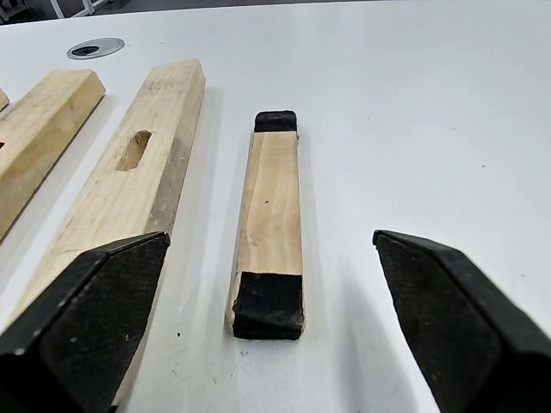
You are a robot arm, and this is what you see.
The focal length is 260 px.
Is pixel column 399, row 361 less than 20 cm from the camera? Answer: Yes
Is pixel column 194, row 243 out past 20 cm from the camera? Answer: No
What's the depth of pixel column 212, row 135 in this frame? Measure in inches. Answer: 7.3 in
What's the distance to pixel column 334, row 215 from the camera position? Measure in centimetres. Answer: 13.9 cm
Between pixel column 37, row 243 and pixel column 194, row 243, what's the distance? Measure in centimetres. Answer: 8.1 cm
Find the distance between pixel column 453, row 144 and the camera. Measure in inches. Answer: 6.6 in
